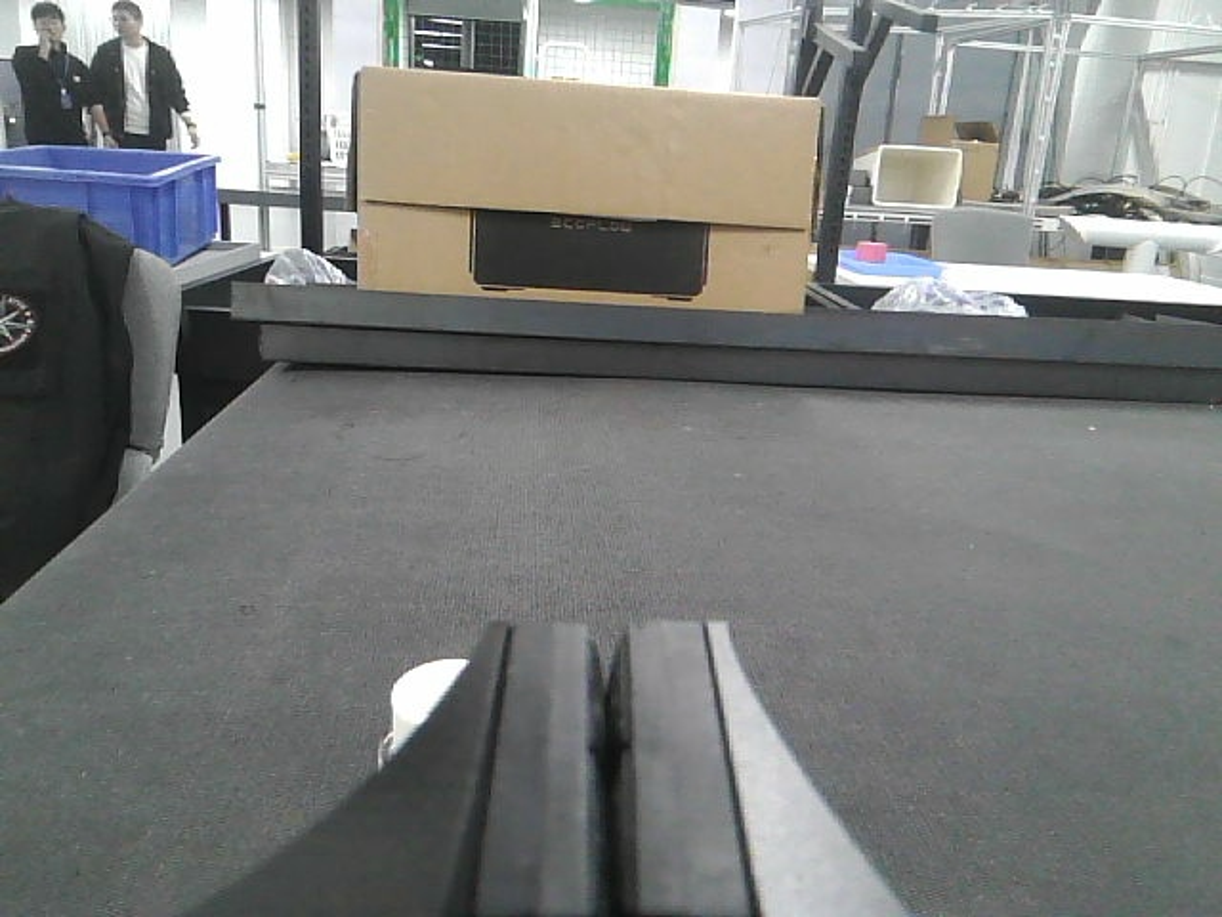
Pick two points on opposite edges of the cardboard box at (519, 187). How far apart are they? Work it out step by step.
True span: about 48.9 cm
Edges: (352, 176), (813, 207)
Apparent span = sqrt((813 - 352)^2 + (207 - 176)^2) = 462 px
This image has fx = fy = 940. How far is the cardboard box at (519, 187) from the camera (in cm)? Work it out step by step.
Distance from the camera = focal length * true span / apparent span = 940 * 48.9 / 462 = 99.5 cm
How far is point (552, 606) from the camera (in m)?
0.50
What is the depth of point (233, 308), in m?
0.97
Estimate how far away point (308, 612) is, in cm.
48.1
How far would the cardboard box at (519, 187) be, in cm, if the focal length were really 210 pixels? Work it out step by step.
Distance from the camera = focal length * true span / apparent span = 210 * 48.9 / 462 = 22.2 cm
